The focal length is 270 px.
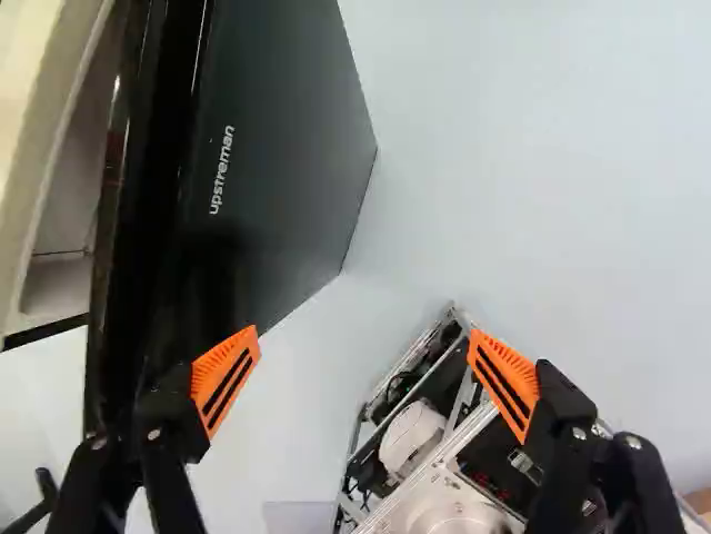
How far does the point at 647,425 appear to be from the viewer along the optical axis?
882mm

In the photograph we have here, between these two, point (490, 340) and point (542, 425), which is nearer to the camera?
point (542, 425)

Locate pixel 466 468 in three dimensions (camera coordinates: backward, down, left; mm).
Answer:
(-462, 333, -174)

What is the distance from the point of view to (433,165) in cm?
86.7

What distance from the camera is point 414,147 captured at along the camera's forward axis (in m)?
0.87

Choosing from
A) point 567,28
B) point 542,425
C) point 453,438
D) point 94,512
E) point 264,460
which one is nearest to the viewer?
point 94,512

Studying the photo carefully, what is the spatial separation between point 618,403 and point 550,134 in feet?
3.02

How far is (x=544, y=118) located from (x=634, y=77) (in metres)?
0.28

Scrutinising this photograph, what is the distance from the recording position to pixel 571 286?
85.7cm

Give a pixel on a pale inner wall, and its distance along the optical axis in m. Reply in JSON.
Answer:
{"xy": [71, 199], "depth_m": 0.271}

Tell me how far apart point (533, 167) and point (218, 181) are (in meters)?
0.94

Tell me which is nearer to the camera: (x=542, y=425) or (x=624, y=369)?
(x=542, y=425)

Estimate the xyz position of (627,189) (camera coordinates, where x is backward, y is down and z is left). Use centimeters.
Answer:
(-80.4, -27.3, -80.4)

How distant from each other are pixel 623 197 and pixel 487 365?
1.02 metres

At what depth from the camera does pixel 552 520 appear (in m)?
0.08

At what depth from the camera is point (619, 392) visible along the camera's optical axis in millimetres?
880

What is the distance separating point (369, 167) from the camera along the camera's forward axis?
84.4 centimetres

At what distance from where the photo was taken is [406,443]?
1.875ft
